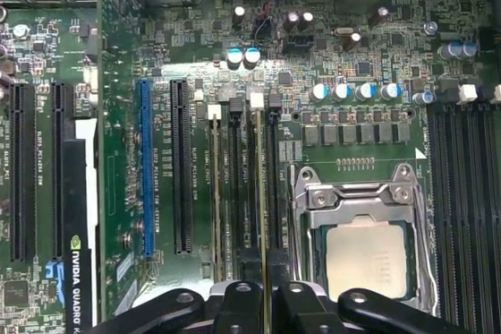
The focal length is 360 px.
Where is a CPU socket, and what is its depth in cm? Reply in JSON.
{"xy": [367, 238], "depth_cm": 18.7}
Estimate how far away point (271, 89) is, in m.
0.196
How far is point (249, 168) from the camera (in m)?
0.191
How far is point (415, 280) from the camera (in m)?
0.190
